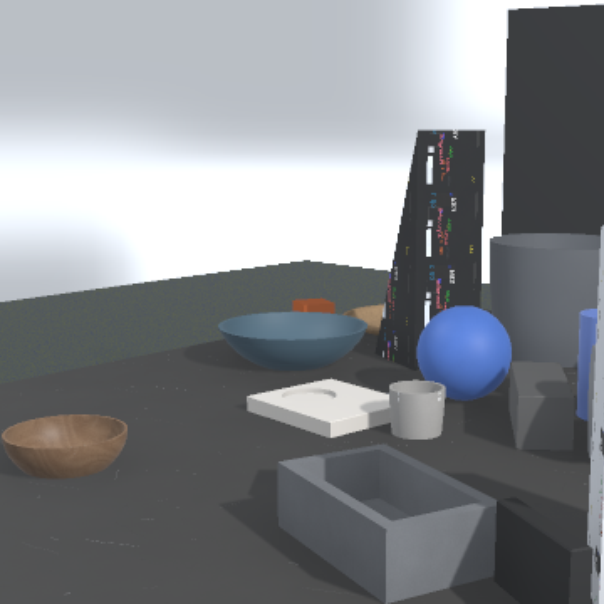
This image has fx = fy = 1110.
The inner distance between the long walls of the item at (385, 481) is 4.7 centimeters.
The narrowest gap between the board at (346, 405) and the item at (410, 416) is 1.0 centimeters.
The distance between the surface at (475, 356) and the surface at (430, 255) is 13.7 centimeters.
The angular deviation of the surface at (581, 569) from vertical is 0°.
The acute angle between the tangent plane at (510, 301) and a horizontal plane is 85°.
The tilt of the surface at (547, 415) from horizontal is 90°.
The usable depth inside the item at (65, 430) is 1.7 centimeters.
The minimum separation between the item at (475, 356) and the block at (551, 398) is 0.6 centimeters.
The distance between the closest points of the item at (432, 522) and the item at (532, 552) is 0.6 centimeters.
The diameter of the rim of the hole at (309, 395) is 3.7 centimeters.
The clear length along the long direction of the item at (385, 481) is 8.8 centimeters.
